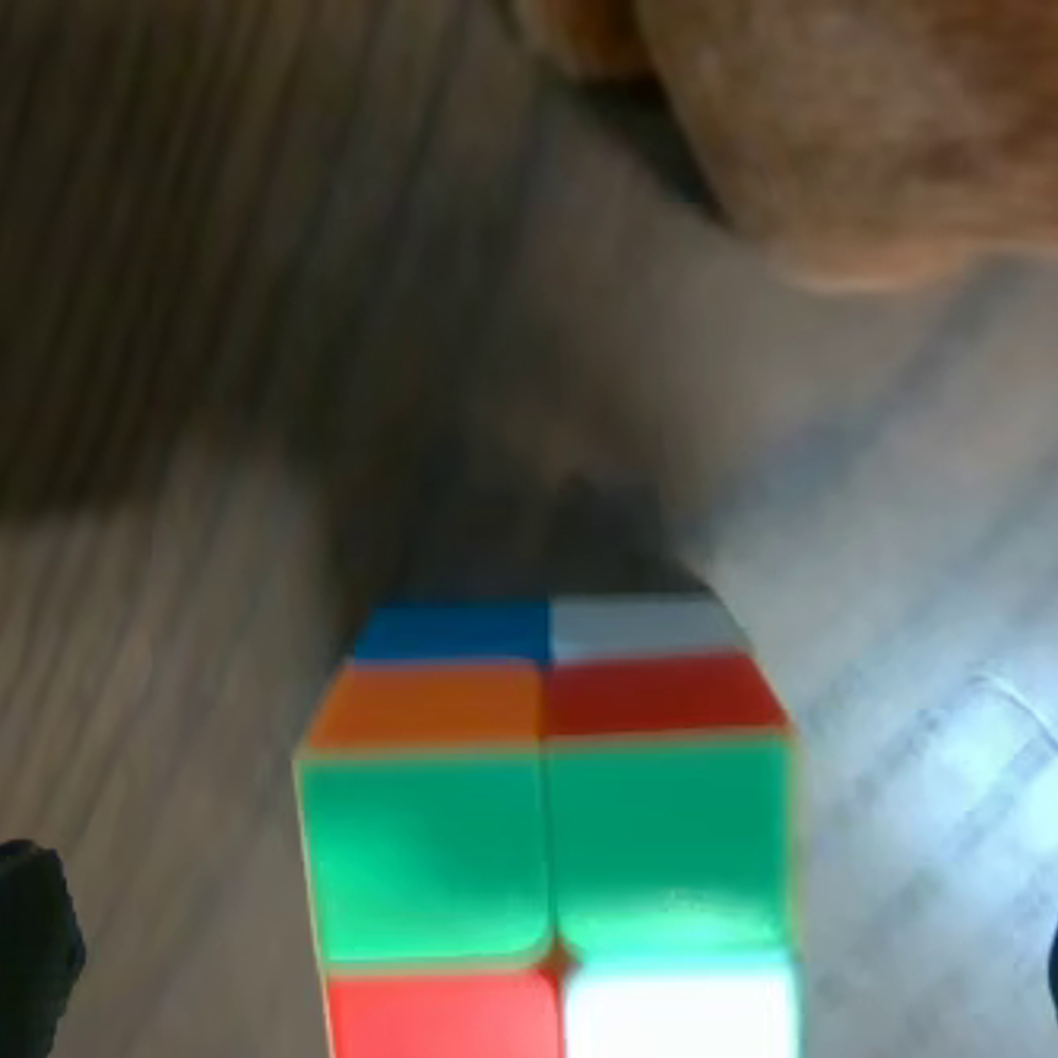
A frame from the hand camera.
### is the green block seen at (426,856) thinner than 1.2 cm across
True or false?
false

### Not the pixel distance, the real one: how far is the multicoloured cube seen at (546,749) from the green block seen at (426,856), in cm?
Close to 1.6 cm.

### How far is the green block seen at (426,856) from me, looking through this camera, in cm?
About 10.1 cm.

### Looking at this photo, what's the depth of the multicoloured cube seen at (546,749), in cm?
About 9.9 cm from the camera.

